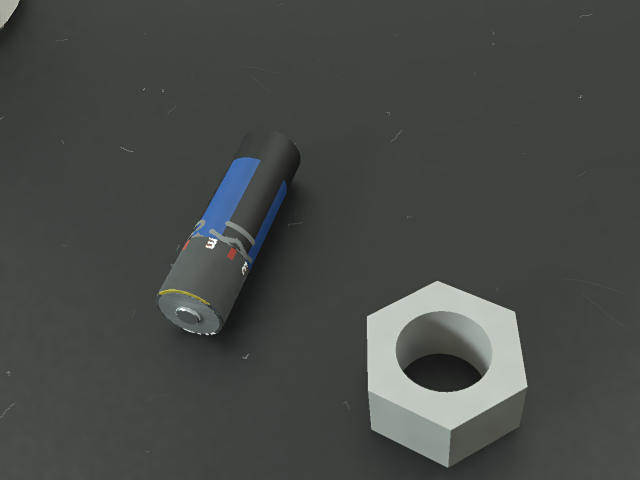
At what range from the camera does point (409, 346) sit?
0.214 meters

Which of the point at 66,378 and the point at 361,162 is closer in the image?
the point at 66,378

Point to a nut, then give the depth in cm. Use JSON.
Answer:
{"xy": [460, 336], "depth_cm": 21.3}

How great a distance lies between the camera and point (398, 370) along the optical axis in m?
0.196

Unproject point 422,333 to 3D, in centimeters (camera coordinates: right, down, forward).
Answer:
(2.8, 2.5, 21.3)

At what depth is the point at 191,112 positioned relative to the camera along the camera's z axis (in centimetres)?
30.3

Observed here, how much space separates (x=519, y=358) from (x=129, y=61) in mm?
213

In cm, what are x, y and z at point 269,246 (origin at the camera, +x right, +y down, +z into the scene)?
(-1.6, 0.2, 25.4)

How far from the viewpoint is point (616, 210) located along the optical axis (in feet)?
0.823

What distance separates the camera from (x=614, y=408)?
8.11 inches

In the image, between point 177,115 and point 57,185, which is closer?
point 57,185

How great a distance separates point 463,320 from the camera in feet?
0.678

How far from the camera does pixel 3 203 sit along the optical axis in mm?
279

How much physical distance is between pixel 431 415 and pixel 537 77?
0.530 feet

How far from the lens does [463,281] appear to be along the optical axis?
23.8 centimetres

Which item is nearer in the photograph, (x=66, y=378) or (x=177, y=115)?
(x=66, y=378)

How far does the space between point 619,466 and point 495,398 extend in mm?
38

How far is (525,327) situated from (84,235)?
146mm
